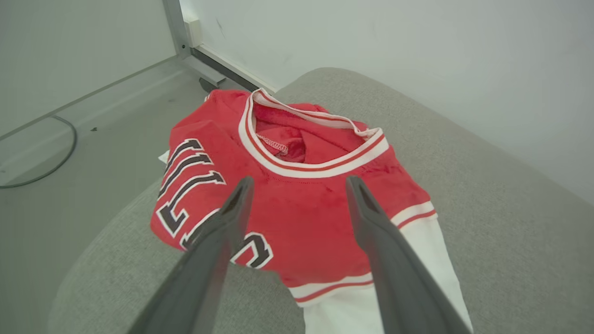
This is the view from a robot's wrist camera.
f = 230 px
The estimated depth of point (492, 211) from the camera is 283mm.
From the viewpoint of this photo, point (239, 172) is 202mm away.
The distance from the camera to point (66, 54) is 534mm.
